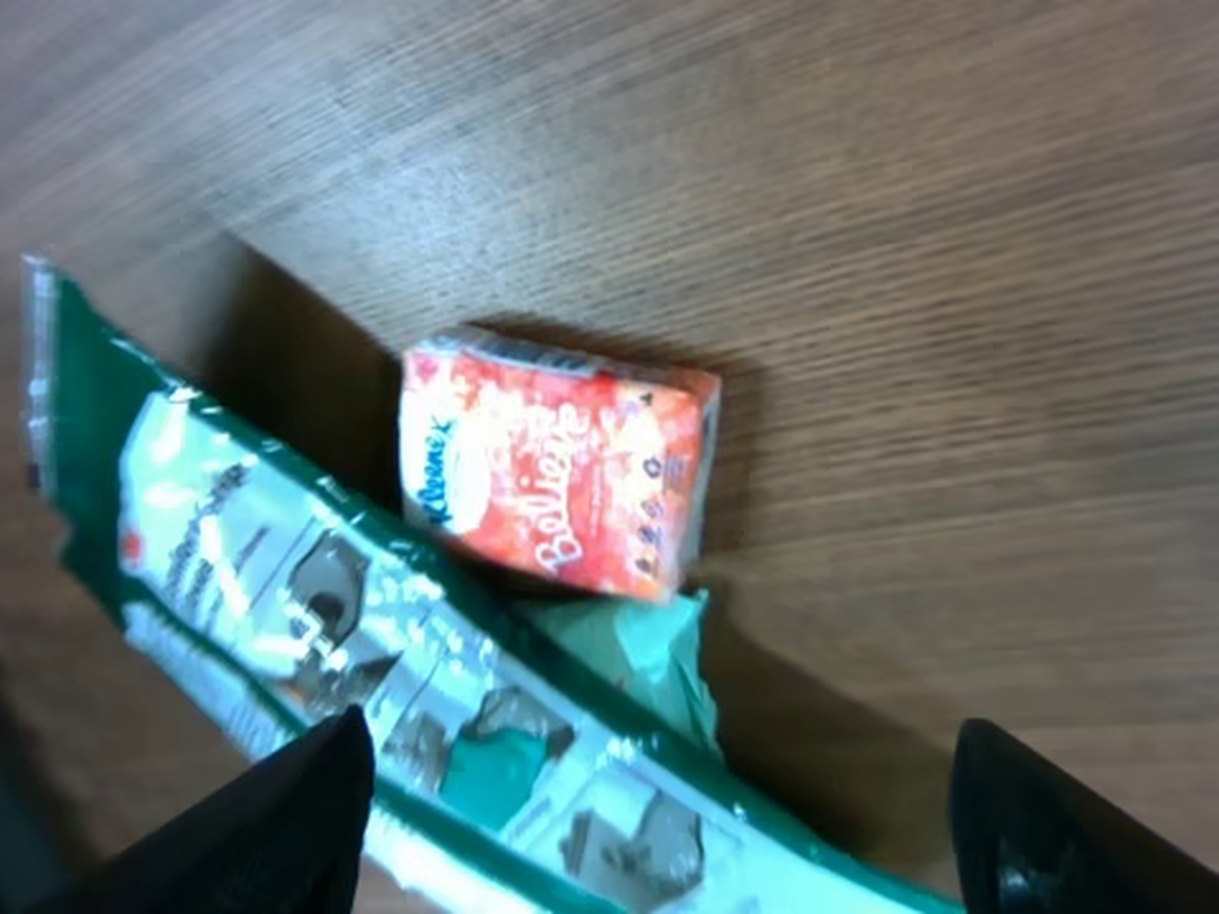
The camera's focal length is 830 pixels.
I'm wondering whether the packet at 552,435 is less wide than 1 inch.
nope
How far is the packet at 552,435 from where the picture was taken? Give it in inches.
The depth is 8 inches.
